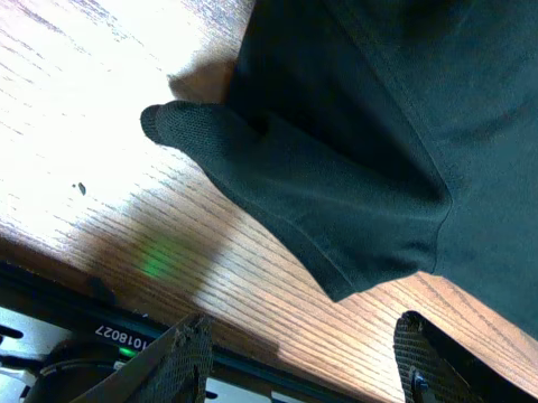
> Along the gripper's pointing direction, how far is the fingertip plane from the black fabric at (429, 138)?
11.2 cm
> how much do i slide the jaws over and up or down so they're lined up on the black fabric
right: 6.5 cm and up: 1.9 cm
